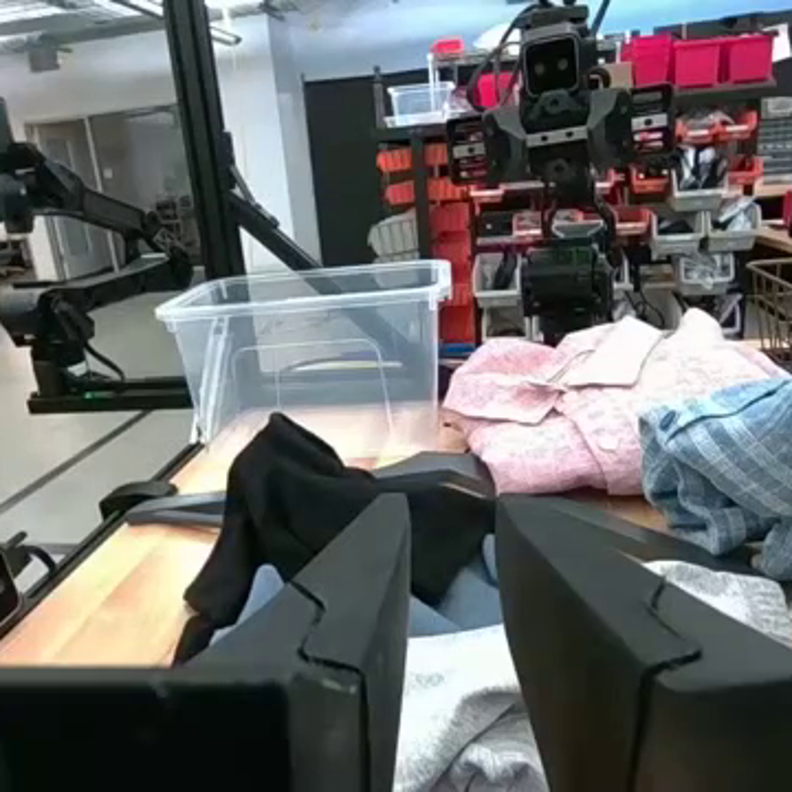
**Question:** Is the pink cloth at (544, 403) found on the right side of the jaws from the camera's view?
**Answer:** yes

**Question:** left/right distance from the fingertips to the soft black cloth at (295, 496)
**Answer:** left: 5.3 centimetres

**Question:** What's the remaining forward stroke to the soft black cloth at (295, 496)?
**Answer:** 23.1 centimetres

